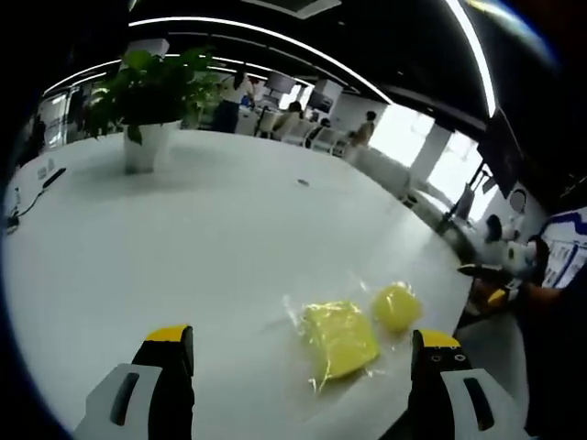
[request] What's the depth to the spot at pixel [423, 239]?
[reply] 2.2 ft
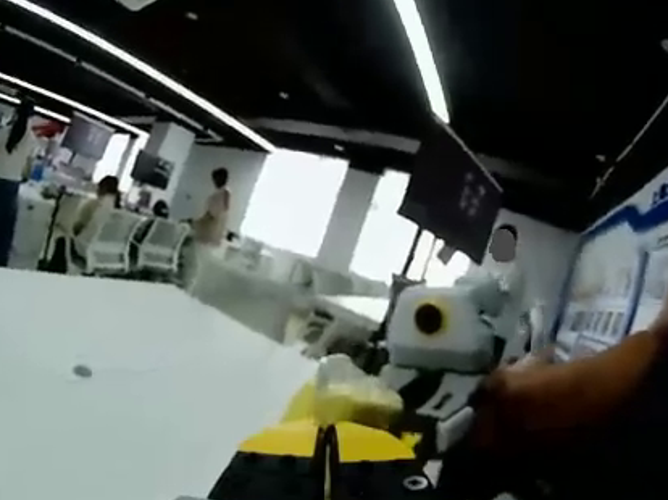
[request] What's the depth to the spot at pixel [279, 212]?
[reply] 18.0 ft
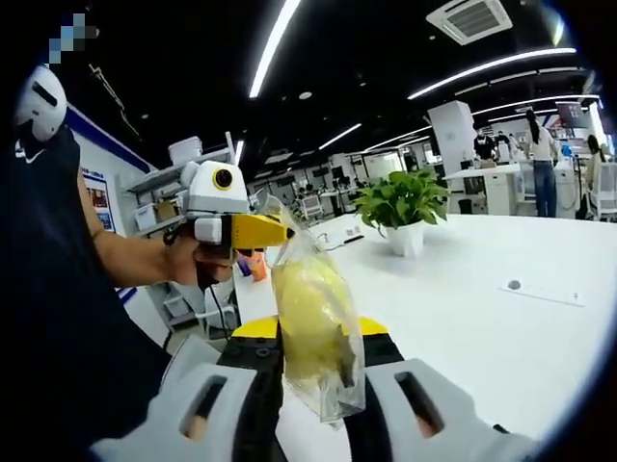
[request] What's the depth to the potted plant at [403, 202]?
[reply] 2.0 ft
